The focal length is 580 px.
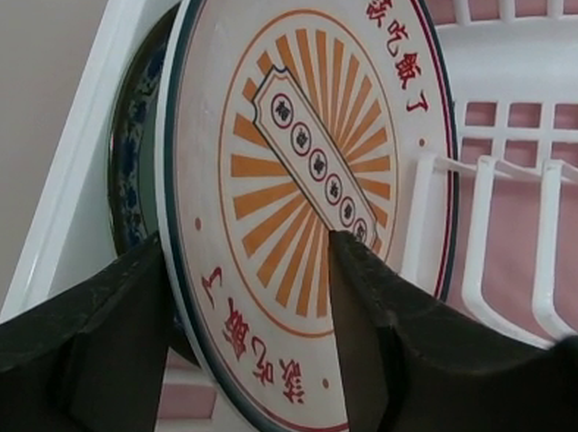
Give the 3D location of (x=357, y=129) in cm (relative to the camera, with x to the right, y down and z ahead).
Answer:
(2.5, -3.2, 21.3)

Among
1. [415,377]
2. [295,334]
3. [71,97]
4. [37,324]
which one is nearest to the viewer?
[415,377]

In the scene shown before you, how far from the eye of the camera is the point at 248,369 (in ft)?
0.506

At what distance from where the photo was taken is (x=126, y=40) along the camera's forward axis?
19.2 centimetres

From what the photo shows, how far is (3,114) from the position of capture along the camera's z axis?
0.301 m

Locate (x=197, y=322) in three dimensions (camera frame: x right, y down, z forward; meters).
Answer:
(-0.021, 0.025, 0.135)

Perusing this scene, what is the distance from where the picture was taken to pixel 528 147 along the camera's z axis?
26.4 centimetres

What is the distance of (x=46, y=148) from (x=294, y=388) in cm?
23.0

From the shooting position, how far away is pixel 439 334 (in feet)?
0.263

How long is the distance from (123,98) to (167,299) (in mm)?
75

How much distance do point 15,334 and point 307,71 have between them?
0.432 ft

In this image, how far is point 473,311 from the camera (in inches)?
9.37

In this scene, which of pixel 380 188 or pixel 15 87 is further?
pixel 15 87

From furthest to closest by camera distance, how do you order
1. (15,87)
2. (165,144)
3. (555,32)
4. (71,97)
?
(71,97) > (15,87) > (555,32) > (165,144)

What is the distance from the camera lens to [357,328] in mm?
102

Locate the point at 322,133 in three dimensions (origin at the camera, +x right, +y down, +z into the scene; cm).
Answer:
(1.1, -2.8, 19.4)

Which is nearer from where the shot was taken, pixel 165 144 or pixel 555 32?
pixel 165 144

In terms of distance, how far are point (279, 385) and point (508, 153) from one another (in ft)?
0.534

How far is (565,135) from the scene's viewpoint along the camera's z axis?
0.259m

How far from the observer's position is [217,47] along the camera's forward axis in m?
0.147

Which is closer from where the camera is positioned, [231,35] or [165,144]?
[165,144]

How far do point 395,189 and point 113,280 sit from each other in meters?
0.153

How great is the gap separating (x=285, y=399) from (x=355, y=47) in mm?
125
